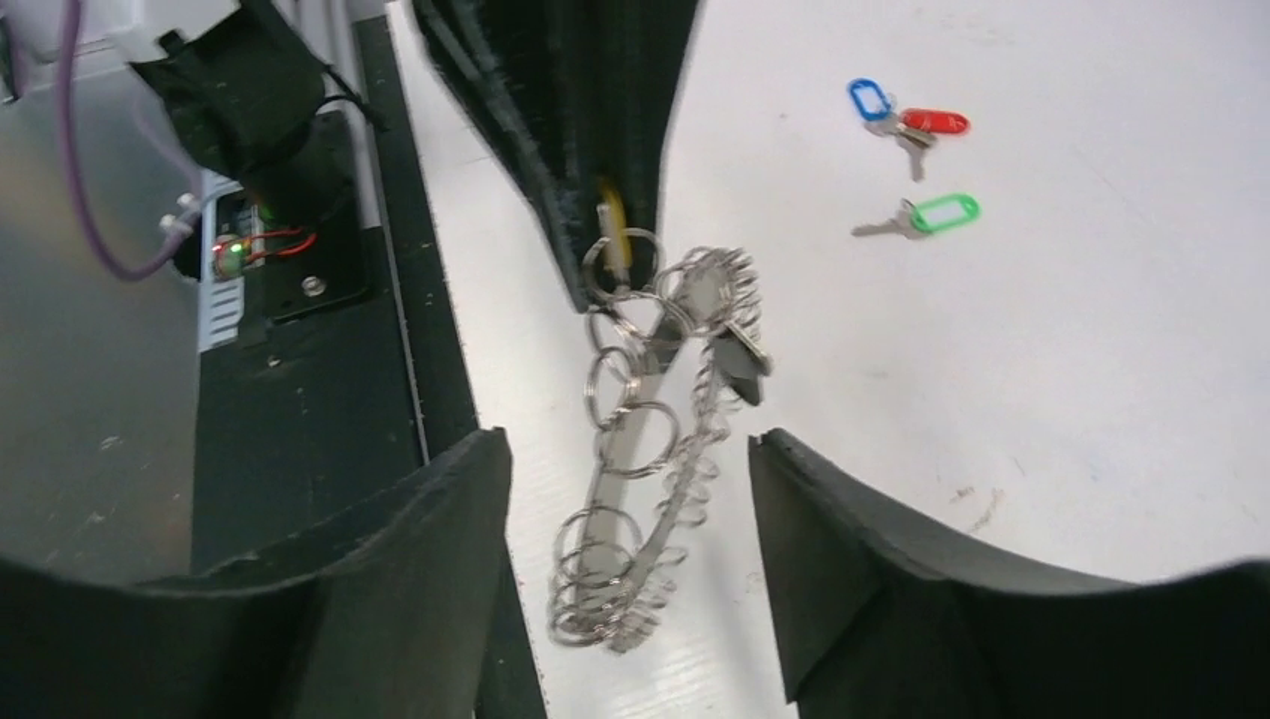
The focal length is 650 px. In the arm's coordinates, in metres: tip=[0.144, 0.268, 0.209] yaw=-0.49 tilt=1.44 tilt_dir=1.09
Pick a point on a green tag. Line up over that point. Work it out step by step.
Green tag: at (945, 213)
Where the gripper would land: (668, 611)
Offset right in the picture ≈ 0.190 m
Offset up in the picture ≈ 0.247 m
Picture right, in the arm's axes = (cos(yaw), sin(yaw)) = (cos(-0.49), sin(-0.49)) = (0.882, -0.471)
Picture up, in the arm's axes = (-sin(yaw), cos(yaw)) = (0.471, 0.882)
Move = offset right · picture right + offset up · picture up = 0.190 · (0.882, -0.471) + 0.247 · (0.471, 0.882) = (0.284, 0.128) m
Goal = tip + move = (0.144, 0.268) + (0.284, 0.128) = (0.428, 0.396) m
Distance to move = √(0.284² + 0.128²) = 0.312 m
Already lined up (within 0.02 m)? 0.312 ≥ 0.02, so no
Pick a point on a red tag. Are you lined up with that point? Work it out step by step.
Red tag: at (945, 123)
Where the gripper would land: (668, 611)
Offset right in the picture ≈ 0.211 m
Offset up in the picture ≈ 0.331 m
Picture right, in the arm's axes = (cos(yaw), sin(yaw)) = (cos(-0.49), sin(-0.49)) = (0.882, -0.471)
Picture up, in the arm's axes = (-sin(yaw), cos(yaw)) = (0.471, 0.882)
Move = offset right · picture right + offset up · picture up = 0.211 · (0.882, -0.471) + 0.331 · (0.471, 0.882) = (0.342, 0.193) m
Goal = tip + move = (0.144, 0.268) + (0.342, 0.193) = (0.486, 0.461) m
Distance to move = √(0.342² + 0.193²) = 0.393 m
Lined up (within 0.02 m)? 0.393 ≥ 0.02, so no
